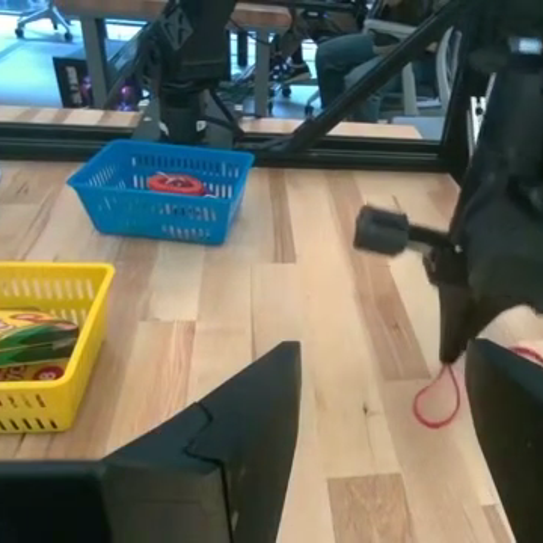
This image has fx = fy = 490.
distance camera to the yellow bin at (32, 406): 273 mm
the blue bin at (128, 210) left-right offset from the fingertips: 213 mm to the left
alignment offset from the gripper axis to the yellow bin at (32, 406): 187 mm to the left and 107 mm down
remaining gripper advance to the blue bin at (128, 210): 350 mm
